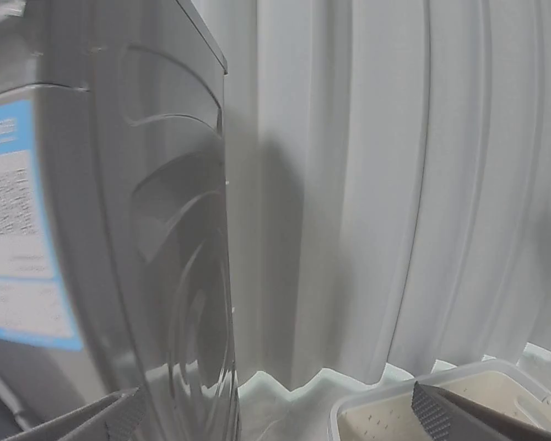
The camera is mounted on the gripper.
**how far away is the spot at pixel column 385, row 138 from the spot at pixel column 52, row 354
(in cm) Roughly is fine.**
They're about 68cm apart.

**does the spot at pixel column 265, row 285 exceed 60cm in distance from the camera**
Yes

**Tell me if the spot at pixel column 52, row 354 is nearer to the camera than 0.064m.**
No

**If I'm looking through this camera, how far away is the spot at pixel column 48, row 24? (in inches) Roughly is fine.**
Its depth is about 3in.

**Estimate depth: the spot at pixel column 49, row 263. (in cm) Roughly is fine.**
10cm.

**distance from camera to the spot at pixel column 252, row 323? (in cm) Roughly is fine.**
The spot at pixel column 252, row 323 sits about 74cm away.

